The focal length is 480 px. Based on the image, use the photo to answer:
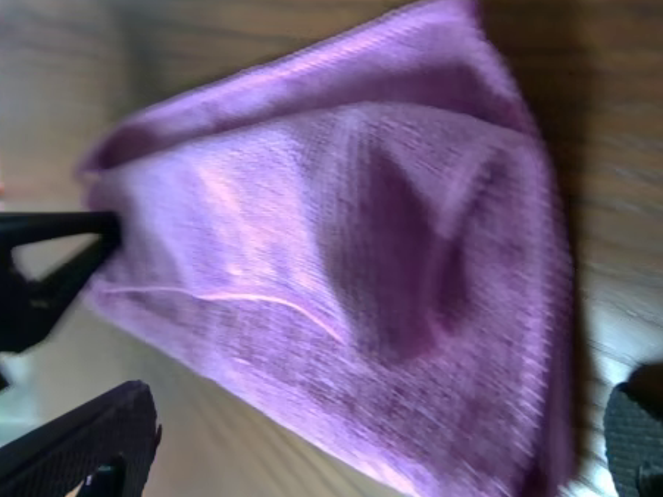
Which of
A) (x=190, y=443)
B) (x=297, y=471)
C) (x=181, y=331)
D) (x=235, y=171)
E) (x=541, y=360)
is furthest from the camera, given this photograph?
(x=190, y=443)

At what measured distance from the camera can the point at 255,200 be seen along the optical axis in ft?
0.51

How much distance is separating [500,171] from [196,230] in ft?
0.44

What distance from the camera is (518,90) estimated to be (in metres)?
0.10

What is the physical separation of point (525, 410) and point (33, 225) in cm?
25.2

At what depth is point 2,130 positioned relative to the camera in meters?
0.62

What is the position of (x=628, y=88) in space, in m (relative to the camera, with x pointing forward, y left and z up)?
(0.081, -0.054, 0.029)

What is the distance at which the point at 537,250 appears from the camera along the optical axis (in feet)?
0.31

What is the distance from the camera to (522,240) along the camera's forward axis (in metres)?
0.10

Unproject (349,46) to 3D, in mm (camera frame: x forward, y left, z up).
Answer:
(130, -5, 55)

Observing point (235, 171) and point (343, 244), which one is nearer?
point (343, 244)

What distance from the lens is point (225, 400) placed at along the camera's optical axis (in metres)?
0.24

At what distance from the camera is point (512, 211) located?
0.10m

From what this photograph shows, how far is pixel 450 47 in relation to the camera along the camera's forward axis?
0.11 m

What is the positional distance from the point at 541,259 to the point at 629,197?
2.0 cm

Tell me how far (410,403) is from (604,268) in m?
0.06

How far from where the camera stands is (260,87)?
0.17m

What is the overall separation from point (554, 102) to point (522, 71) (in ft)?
0.03

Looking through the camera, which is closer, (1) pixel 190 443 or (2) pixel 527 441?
(2) pixel 527 441

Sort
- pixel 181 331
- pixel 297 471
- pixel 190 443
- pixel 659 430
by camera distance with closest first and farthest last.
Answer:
pixel 659 430 → pixel 297 471 → pixel 181 331 → pixel 190 443

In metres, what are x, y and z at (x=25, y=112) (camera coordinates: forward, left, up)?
(0.494, 0.299, 0.134)

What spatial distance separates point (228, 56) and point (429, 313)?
13.1 centimetres

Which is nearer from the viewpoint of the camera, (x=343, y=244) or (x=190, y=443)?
(x=343, y=244)
